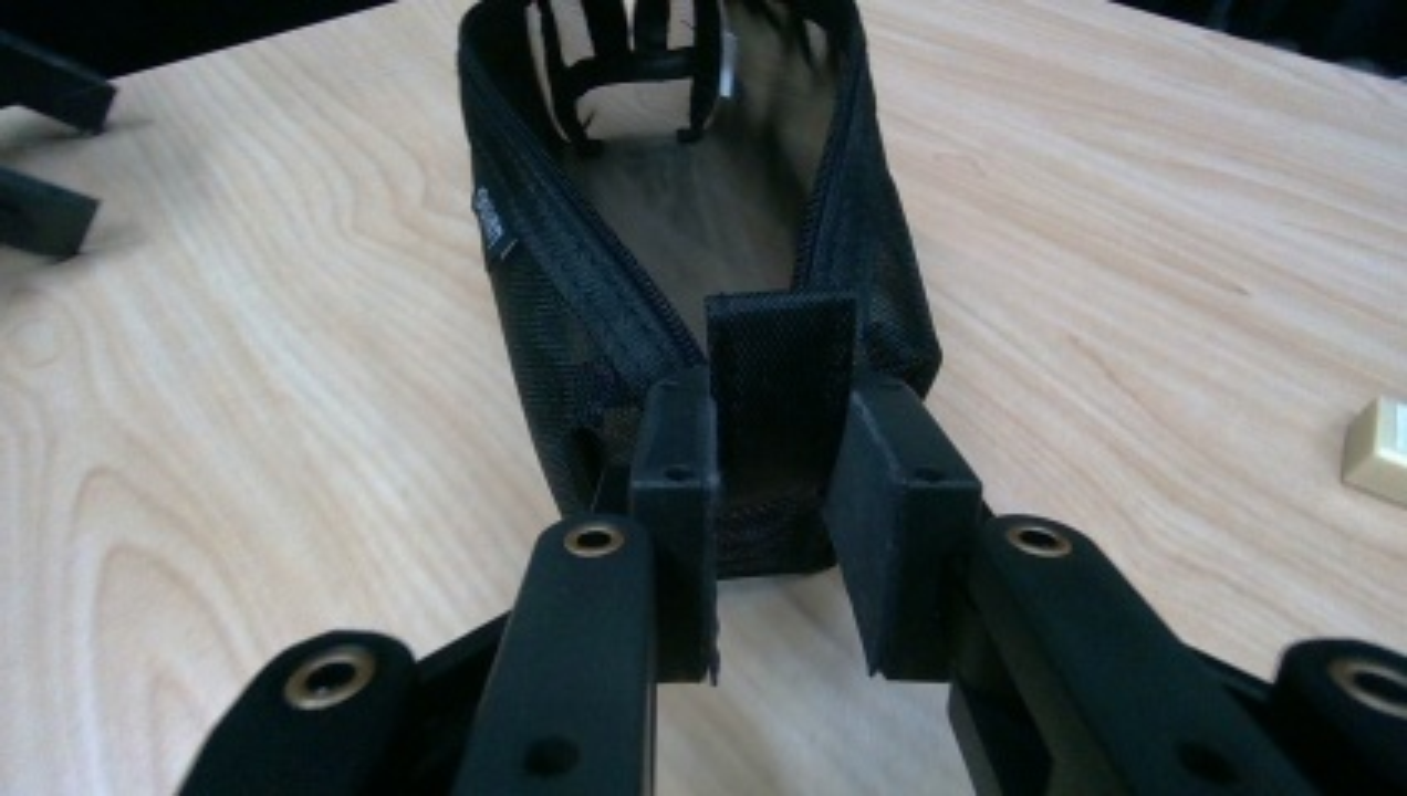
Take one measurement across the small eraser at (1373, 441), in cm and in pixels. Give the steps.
Physical size ≈ 2.2 cm
Edges: (1373, 402), (1373, 492)
Size in pixels = 492 − 402 = 90 px
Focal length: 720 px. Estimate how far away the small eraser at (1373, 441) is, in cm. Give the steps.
Distance from the camera = focal length × physical size ÷ size in pixels = 720 × 2.2 ÷ 90 = 17.6 cm
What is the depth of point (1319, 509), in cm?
16.6
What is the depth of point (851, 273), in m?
0.11
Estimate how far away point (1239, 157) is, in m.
0.27
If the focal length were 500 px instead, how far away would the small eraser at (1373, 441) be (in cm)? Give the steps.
Distance from the camera = focal length × physical size ÷ size in pixels = 500 × 2.2 ÷ 90 = 12.2 cm
